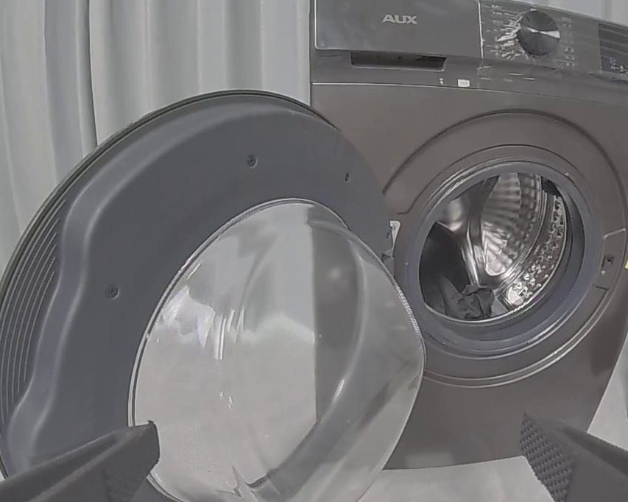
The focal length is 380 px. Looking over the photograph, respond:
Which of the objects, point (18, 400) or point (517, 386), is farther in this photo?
point (517, 386)

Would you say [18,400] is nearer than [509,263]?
Yes

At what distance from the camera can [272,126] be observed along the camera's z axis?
0.903ft

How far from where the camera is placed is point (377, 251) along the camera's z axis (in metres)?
0.456

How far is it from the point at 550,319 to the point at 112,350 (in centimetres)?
64.5

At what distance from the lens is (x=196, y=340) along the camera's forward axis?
24.3 cm

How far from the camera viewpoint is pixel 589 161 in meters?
0.482

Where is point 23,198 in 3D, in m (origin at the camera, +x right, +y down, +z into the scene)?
(-0.969, -0.165, 1.088)

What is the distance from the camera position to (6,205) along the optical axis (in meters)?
1.103

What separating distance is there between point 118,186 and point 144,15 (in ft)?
3.170

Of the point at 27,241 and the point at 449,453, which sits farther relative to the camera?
the point at 449,453

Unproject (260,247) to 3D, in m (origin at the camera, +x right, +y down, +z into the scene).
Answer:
(-0.039, -0.002, 0.278)

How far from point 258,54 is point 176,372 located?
932mm

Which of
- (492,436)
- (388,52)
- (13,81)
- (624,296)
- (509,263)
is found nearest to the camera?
(388,52)

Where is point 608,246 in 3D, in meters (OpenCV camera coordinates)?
(0.486, -0.004, 0.529)

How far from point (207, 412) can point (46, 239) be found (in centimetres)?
14.7

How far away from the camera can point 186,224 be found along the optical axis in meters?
0.236

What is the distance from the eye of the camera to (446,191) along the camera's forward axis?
0.504m

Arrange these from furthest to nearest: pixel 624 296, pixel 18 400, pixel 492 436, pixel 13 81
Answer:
pixel 13 81 > pixel 492 436 > pixel 624 296 > pixel 18 400

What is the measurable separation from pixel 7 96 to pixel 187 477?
130.2 cm

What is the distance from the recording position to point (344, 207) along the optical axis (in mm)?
379

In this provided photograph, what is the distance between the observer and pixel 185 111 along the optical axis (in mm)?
236

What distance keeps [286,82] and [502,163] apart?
25.82 inches
